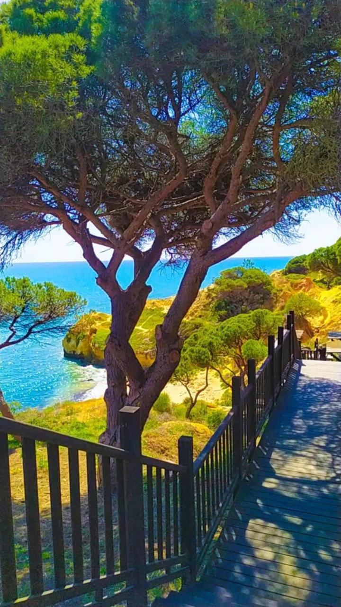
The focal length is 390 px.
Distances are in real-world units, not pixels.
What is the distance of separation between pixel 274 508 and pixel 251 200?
3.22 metres

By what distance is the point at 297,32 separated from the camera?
298 cm

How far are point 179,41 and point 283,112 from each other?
121 cm

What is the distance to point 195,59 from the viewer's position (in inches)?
126

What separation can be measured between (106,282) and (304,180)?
2551 millimetres

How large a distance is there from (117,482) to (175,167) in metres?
3.93

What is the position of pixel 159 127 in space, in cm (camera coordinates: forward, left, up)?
(393, 11, 178)

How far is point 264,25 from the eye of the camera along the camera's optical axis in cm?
293

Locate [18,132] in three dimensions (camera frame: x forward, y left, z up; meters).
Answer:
(3.56, 1.40, 1.58)

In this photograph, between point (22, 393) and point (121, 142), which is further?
point (22, 393)

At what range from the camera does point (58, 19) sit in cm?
392

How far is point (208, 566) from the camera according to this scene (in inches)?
97.4

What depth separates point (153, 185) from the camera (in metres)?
5.13

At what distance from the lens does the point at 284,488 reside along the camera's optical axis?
3258mm

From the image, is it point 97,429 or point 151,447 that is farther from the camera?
point 97,429

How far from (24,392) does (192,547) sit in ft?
61.0

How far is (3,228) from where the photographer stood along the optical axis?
514cm

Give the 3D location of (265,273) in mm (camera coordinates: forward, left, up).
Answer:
(21438, -5265, 1641)

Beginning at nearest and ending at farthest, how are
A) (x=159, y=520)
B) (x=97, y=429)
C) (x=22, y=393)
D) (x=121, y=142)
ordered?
(x=159, y=520) < (x=121, y=142) < (x=97, y=429) < (x=22, y=393)

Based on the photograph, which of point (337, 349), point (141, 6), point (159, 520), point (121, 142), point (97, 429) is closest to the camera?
point (159, 520)

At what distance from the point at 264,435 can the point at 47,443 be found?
11.0 feet

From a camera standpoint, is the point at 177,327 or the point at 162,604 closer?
the point at 162,604

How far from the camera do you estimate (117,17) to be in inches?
135
